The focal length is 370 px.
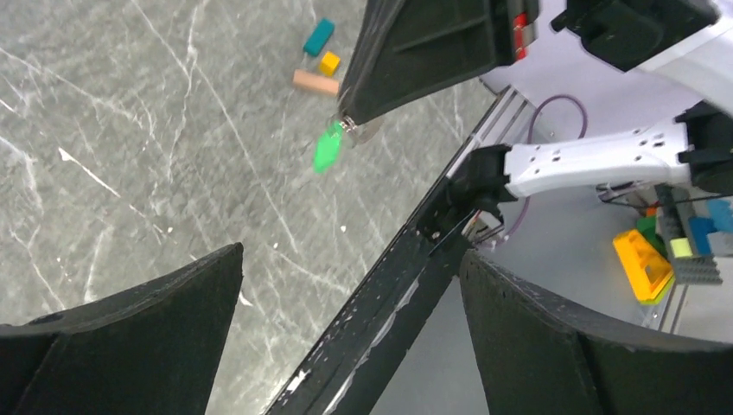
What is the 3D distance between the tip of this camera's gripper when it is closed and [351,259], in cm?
43.1

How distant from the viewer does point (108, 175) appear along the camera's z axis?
49.7cm

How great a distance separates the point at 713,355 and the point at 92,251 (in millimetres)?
578

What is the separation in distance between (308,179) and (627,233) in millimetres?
651

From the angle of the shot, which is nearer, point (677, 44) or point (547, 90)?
point (677, 44)

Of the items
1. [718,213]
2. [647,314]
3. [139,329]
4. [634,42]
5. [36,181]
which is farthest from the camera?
[647,314]

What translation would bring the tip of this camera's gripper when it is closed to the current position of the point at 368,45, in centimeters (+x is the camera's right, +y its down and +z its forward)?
(0.7, -9.0, 1.4)

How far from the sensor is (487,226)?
26.41 inches

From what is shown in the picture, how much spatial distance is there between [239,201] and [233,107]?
15.0cm

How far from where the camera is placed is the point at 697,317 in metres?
1.118

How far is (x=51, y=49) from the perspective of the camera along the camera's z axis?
1.677 ft

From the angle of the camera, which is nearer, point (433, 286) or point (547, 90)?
point (433, 286)

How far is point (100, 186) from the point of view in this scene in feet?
1.608

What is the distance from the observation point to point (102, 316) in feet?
0.254

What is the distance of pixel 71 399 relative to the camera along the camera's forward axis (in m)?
0.064

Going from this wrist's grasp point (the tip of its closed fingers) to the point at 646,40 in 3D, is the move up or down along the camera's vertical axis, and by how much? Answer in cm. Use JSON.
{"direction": "up", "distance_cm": 12.5}

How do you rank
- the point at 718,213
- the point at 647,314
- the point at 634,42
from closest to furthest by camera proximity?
the point at 634,42 → the point at 718,213 → the point at 647,314

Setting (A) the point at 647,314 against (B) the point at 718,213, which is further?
(A) the point at 647,314

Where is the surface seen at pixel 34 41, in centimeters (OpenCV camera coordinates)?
(-45.4, -23.1, 50.7)

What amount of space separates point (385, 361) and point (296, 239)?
0.225 m

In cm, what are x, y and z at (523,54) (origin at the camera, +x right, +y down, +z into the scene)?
(7.7, -7.6, 18.1)

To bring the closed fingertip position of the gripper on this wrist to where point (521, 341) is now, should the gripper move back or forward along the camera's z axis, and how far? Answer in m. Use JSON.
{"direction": "back", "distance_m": 0.060}

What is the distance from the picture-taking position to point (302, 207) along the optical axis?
1.874 feet

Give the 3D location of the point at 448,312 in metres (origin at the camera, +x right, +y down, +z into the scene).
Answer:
(0.134, 0.166, 0.603)

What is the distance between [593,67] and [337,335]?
624 mm

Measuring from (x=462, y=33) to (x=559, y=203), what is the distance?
0.655 meters

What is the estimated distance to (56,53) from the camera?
512 millimetres
